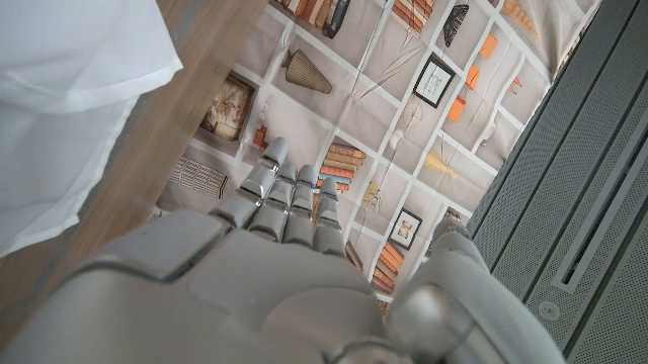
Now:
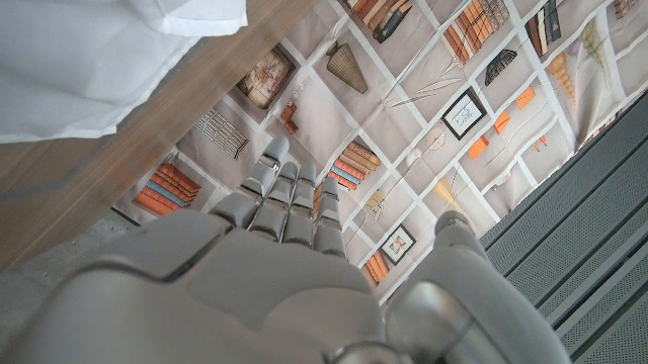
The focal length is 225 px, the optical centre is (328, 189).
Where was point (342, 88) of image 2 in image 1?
[307, 94]
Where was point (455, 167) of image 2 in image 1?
[439, 135]
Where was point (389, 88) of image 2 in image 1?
[353, 80]
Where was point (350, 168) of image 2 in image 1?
[338, 170]
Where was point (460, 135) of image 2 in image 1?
[435, 103]
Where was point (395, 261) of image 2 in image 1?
[407, 246]
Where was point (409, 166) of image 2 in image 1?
[394, 149]
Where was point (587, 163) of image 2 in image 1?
[564, 91]
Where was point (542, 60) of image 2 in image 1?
[494, 4]
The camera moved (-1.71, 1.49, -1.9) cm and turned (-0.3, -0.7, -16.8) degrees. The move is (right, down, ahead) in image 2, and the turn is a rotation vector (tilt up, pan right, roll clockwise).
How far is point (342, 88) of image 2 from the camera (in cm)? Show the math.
Same point in image 1: (307, 94)
Lens distortion: small, but non-square pixels can throw off triangulation
Estimated depth ≈ 60.1 cm
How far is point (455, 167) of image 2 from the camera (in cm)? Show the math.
Same point in image 1: (439, 135)
Lens distortion: small
With the camera's turn undone = (439, 135) rotated by (0.3, 0.7, 16.8) degrees = (454, 168)
Disparity in x = 454 - 455 = -1 px, too small to triangulate
Estimated depth ≈ 71.4 cm
